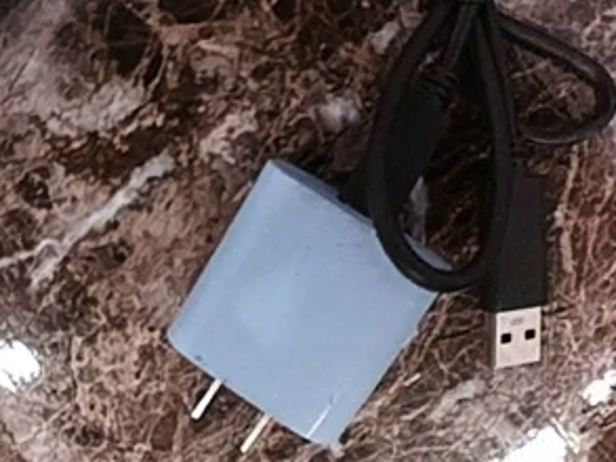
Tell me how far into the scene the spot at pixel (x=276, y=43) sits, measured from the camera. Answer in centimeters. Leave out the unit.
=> 15.7
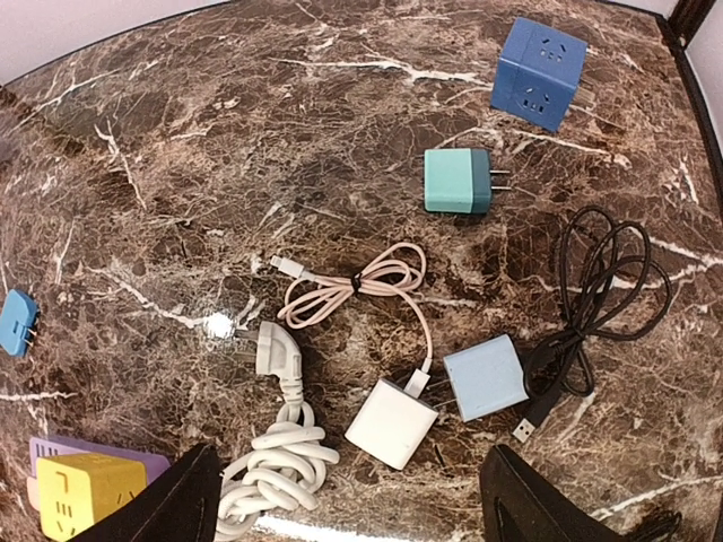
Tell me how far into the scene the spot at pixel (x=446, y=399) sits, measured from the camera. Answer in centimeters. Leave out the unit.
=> 23.8
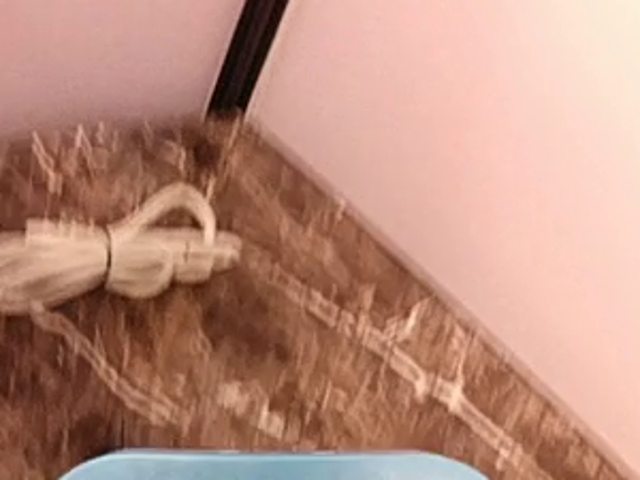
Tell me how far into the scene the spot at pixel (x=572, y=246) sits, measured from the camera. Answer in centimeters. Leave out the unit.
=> 55.5
